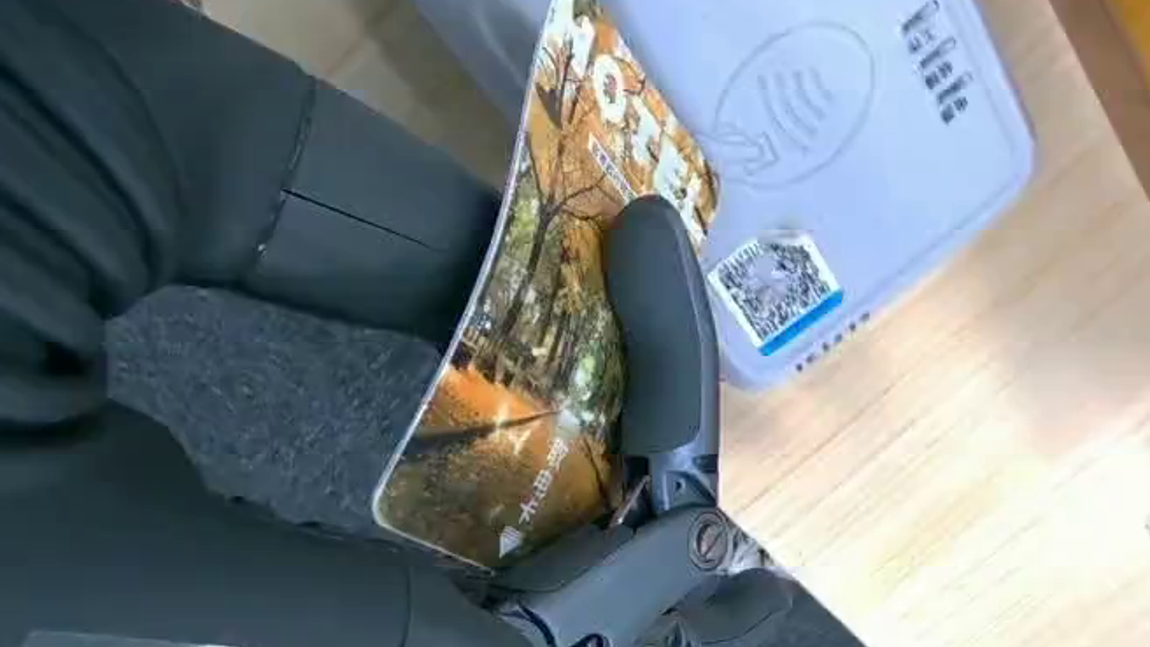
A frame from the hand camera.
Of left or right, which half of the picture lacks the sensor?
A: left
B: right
A
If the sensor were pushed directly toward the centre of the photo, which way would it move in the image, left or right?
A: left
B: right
A
